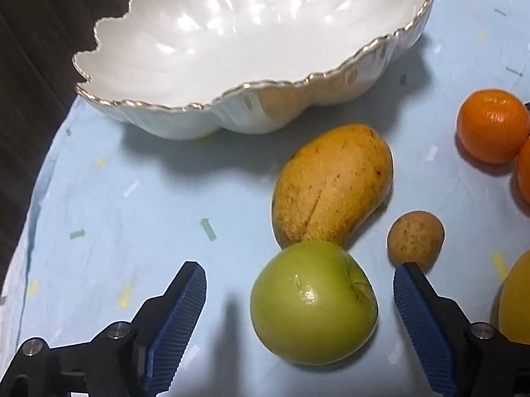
If things can only be pushed rightward in the camera's view, which of the speckled yellow mango or the small rough brown fruit at [415, 238] should be pushed to widen the gap between them?
A: the small rough brown fruit
B: the speckled yellow mango
A: the small rough brown fruit
After a 180-degree roll of the camera about its lens axis, is the small rough brown fruit at [415, 238] pictured to the left or right of the speckled yellow mango?
A: right
B: left
B: left
